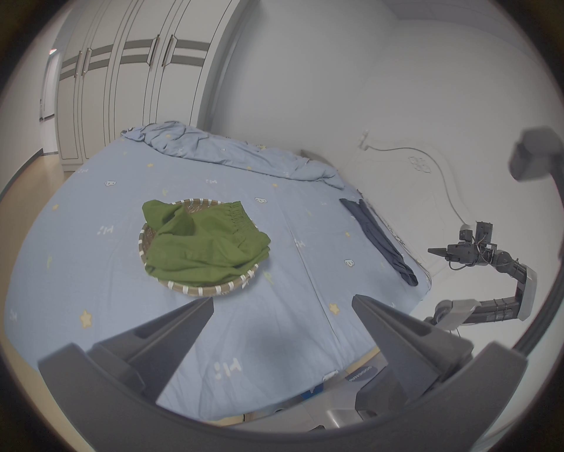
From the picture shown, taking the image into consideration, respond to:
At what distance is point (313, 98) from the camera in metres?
1.398

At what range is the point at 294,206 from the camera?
2.309 ft

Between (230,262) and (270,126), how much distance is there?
173.6 cm

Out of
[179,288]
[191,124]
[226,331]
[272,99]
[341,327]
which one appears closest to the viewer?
[179,288]

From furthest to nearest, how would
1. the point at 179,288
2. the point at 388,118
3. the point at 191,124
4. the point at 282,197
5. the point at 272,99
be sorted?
the point at 272,99
the point at 388,118
the point at 191,124
the point at 282,197
the point at 179,288

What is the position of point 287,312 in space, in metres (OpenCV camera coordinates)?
(0.012, 0.206, 0.335)

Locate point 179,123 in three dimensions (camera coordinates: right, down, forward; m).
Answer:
(-0.663, -0.663, 0.745)

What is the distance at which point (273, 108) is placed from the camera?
140.1 centimetres

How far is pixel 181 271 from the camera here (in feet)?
0.718

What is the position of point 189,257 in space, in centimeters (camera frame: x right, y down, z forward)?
(-16.6, 5.6, 24.3)

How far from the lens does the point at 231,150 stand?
793mm

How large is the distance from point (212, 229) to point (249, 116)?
159.6 centimetres

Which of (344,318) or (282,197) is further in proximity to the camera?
(282,197)

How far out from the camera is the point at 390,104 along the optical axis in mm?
1041

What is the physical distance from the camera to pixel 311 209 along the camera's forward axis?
74.6 cm

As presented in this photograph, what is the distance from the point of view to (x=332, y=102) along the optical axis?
1462mm

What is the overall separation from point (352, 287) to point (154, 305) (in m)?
0.556

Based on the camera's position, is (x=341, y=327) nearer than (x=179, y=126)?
Yes

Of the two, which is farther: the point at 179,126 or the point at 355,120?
the point at 355,120

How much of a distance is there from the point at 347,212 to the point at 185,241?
906mm

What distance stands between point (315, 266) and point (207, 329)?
1.170 feet

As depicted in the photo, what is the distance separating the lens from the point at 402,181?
3.302 ft

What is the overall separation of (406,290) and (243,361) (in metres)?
0.780
